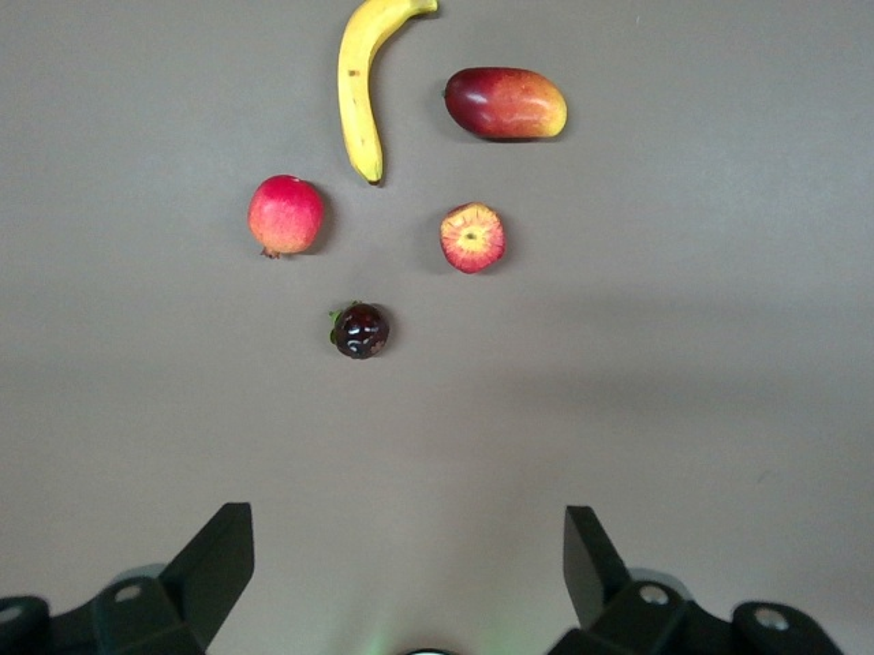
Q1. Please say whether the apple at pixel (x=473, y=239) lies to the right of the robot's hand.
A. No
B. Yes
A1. B

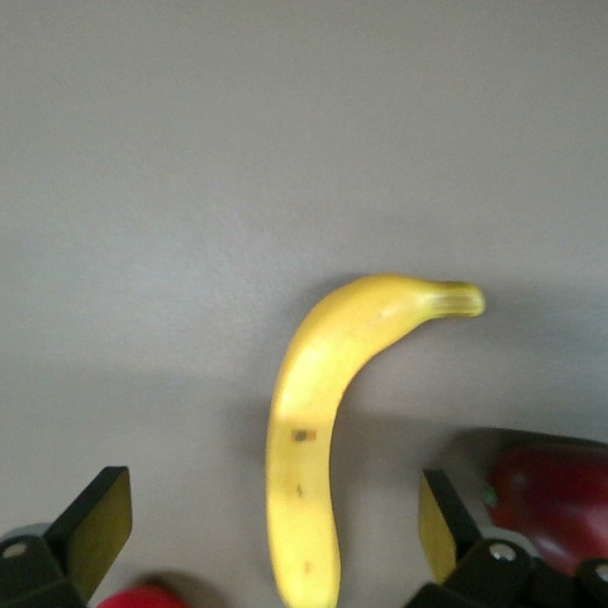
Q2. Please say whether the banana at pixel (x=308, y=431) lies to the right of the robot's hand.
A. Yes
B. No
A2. A

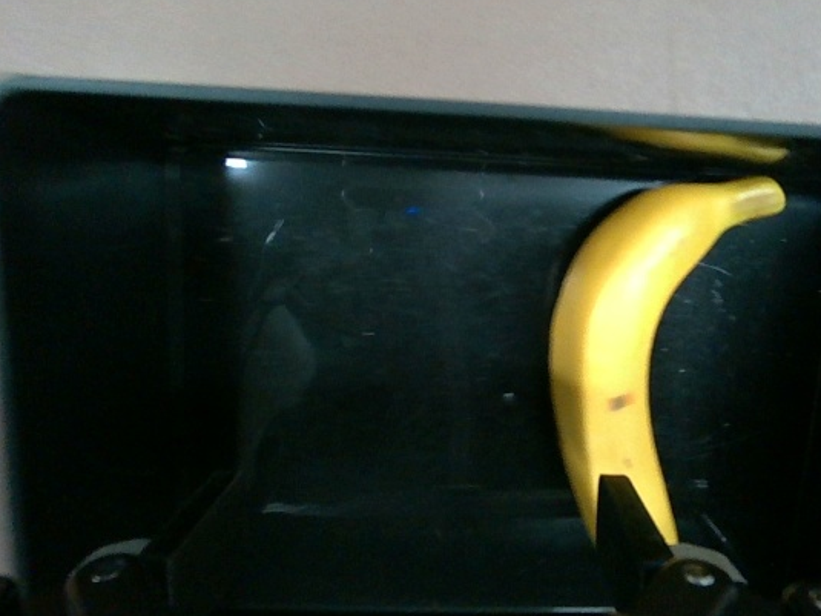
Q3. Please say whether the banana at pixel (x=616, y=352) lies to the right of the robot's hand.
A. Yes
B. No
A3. A

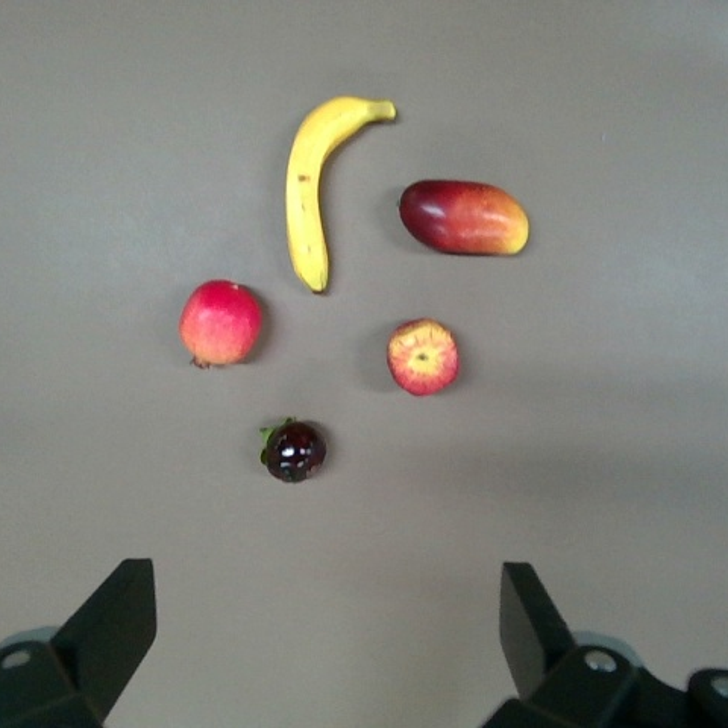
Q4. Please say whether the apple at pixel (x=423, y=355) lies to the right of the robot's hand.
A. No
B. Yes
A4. B

